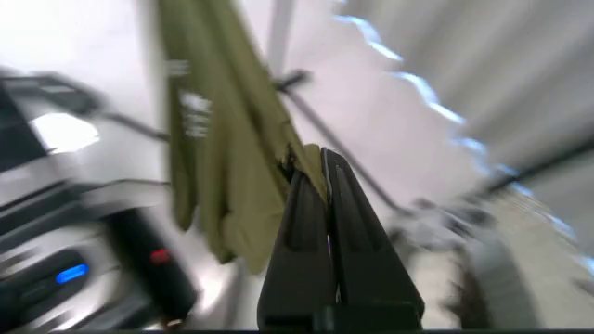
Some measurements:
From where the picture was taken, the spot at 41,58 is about 106 centimeters away.
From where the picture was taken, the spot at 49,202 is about 46 centimeters away.
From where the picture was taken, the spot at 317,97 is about 126 centimeters away.
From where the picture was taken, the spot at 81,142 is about 97 centimeters away.
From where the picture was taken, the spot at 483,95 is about 119 centimeters away.
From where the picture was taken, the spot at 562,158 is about 51 centimeters away.
